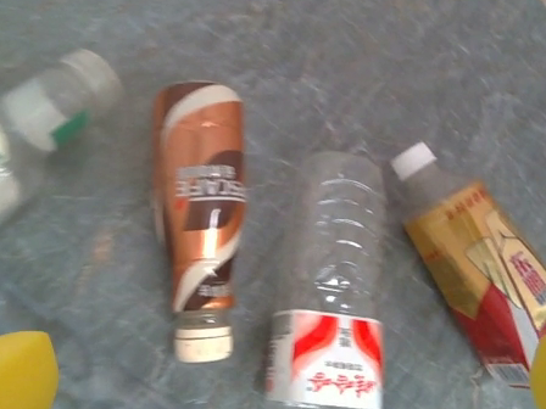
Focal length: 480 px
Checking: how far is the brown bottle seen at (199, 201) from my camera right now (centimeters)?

Depth: 27.4 centimeters.

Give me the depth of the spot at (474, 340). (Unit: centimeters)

34.4 centimeters or so.

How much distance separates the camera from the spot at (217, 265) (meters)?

Looks like 0.280 meters.

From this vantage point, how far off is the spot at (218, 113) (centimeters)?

Close to 28.9 centimeters.

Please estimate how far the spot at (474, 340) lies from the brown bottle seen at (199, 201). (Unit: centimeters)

Approximately 22.3 centimeters.

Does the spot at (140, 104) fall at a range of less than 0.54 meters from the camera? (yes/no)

yes

